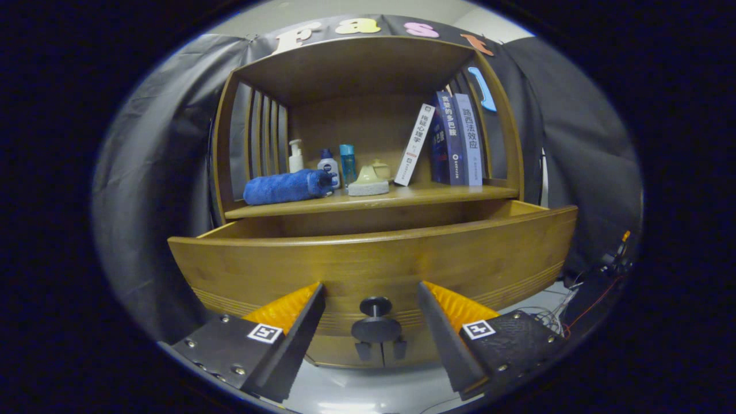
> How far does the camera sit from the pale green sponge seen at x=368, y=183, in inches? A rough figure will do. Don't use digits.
Twelve inches.
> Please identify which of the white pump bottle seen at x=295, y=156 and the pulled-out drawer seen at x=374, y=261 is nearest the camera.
The pulled-out drawer.
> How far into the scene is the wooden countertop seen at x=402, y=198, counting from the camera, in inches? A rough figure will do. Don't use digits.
Ten inches.
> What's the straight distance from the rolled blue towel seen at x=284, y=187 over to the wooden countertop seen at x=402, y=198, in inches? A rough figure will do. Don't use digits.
Eight inches.
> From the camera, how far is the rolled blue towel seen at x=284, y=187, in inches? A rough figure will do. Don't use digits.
Twelve inches.
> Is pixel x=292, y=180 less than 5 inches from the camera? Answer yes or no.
No.
